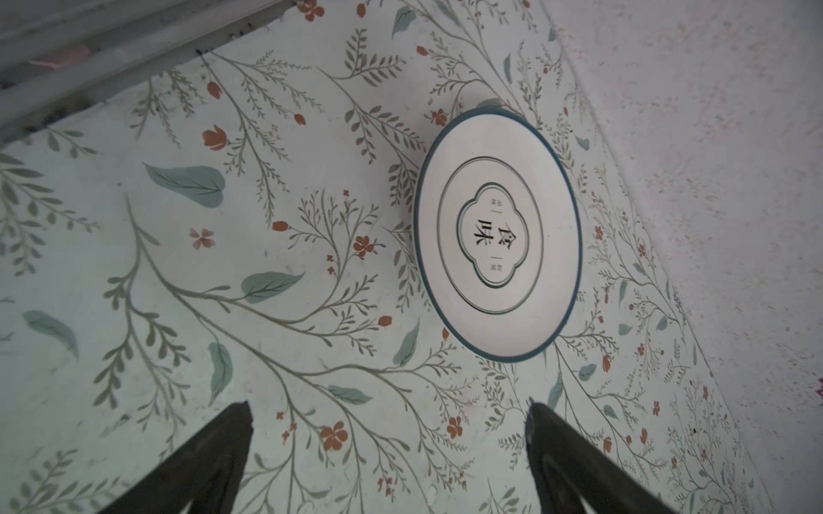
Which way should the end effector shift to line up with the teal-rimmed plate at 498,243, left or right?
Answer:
right
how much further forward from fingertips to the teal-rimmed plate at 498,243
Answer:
5.6 inches
